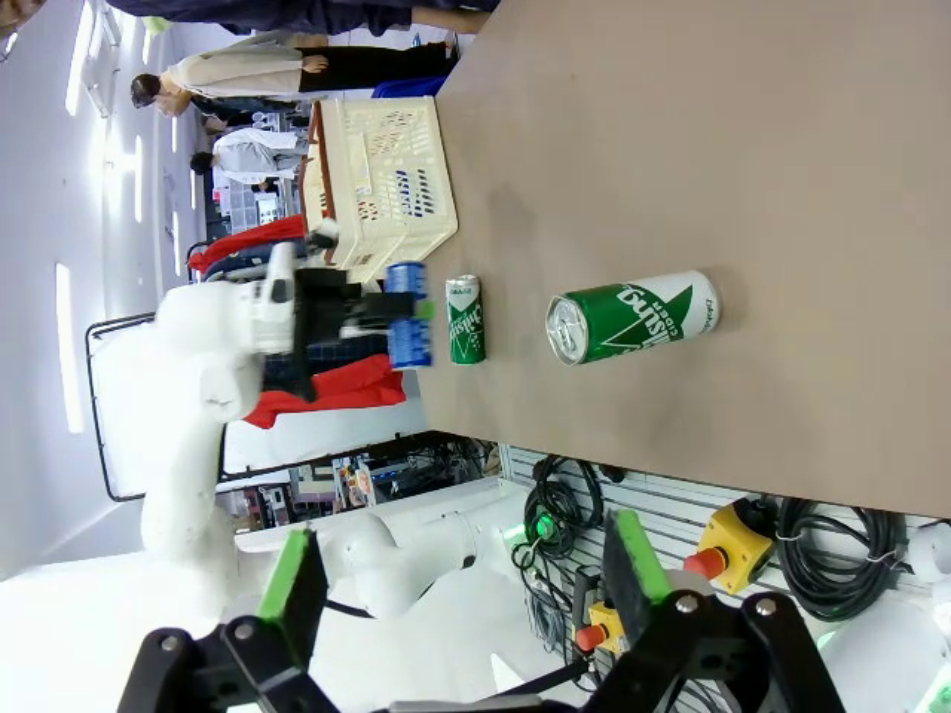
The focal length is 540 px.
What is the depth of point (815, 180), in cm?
28.7
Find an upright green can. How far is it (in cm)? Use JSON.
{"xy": [632, 318], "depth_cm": 35.5}
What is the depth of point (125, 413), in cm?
243.0
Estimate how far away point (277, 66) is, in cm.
228.6
